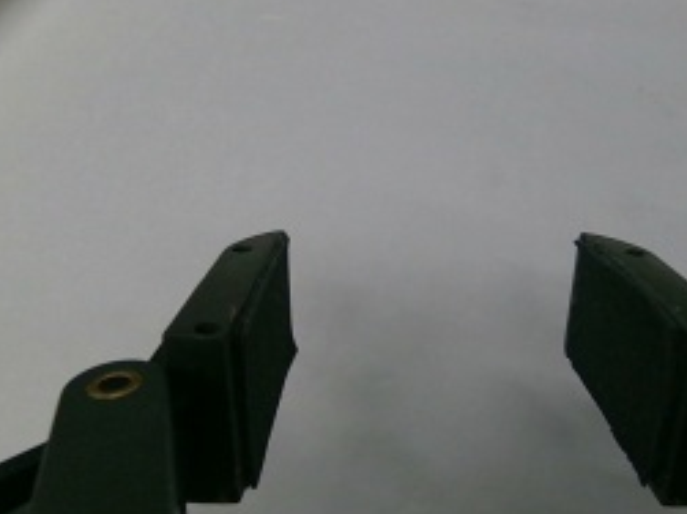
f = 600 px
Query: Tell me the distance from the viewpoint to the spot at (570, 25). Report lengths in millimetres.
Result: 186 millimetres
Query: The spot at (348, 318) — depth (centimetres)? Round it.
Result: 14 centimetres
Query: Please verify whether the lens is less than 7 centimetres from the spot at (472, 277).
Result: nope
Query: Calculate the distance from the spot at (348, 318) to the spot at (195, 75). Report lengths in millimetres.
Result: 111 millimetres
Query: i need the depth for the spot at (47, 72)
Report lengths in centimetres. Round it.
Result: 21 centimetres
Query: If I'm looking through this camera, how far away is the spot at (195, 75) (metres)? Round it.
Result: 0.20 metres
